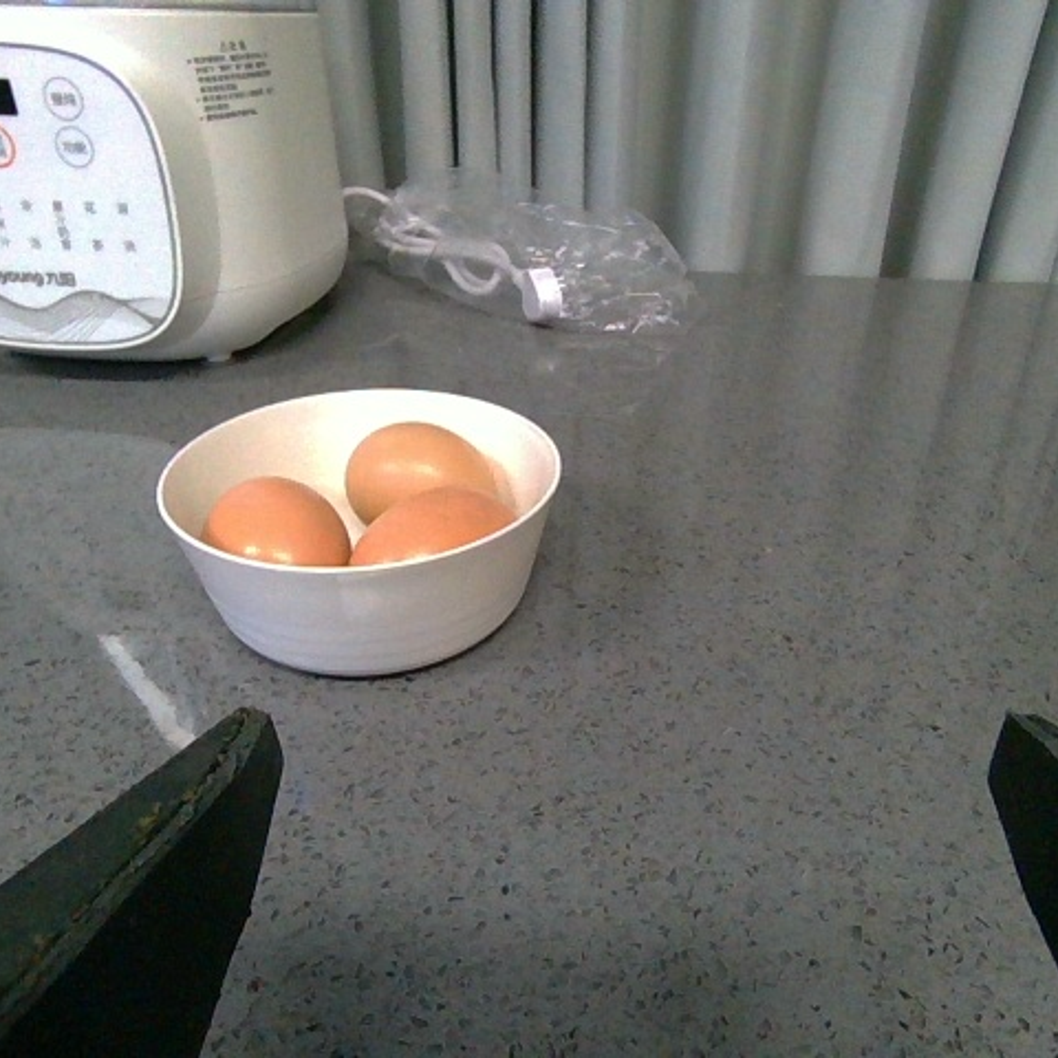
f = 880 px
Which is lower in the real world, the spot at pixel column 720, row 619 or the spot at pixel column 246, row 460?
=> The spot at pixel column 720, row 619
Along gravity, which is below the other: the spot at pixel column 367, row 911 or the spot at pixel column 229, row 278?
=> The spot at pixel column 367, row 911
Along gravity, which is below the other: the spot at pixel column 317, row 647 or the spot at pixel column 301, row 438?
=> The spot at pixel column 317, row 647
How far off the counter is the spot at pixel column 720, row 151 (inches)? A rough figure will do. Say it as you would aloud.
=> Three inches
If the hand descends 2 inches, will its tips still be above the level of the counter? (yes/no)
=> Yes
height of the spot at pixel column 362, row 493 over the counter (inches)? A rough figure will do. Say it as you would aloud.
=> One inch
